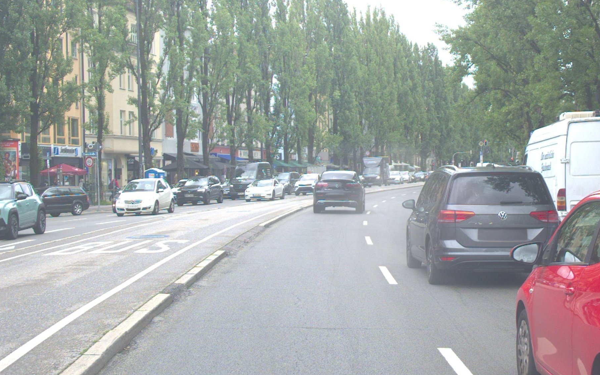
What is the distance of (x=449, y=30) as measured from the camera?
6221cm

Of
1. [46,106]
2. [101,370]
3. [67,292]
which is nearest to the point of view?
[101,370]

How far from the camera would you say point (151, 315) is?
11086 mm

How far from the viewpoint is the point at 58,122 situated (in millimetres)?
65493

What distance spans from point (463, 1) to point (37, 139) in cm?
2539

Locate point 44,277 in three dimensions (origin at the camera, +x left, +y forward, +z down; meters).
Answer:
(3.47, 15.51, 1.21)

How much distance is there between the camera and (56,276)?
15.8 meters

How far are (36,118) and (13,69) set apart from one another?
21.1ft

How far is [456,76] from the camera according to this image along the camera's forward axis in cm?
6197

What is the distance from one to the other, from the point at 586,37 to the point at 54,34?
36.7m

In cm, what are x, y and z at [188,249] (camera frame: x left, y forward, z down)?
(205, 2095, 113)

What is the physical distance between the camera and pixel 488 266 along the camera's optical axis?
14699mm

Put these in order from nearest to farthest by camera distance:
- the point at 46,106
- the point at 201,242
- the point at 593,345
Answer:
1. the point at 593,345
2. the point at 201,242
3. the point at 46,106

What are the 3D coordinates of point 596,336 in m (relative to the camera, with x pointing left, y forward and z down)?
(-1.54, 5.91, 0.77)

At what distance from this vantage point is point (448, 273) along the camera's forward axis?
49.4 feet

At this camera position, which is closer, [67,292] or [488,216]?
[67,292]

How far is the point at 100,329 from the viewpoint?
1006 centimetres

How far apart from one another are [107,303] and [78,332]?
235 centimetres

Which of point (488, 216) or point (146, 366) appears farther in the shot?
point (488, 216)

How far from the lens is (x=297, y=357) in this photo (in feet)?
30.2

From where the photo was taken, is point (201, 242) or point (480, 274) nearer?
point (480, 274)

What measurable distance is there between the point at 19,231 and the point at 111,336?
20.9 meters

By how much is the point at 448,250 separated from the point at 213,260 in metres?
5.05
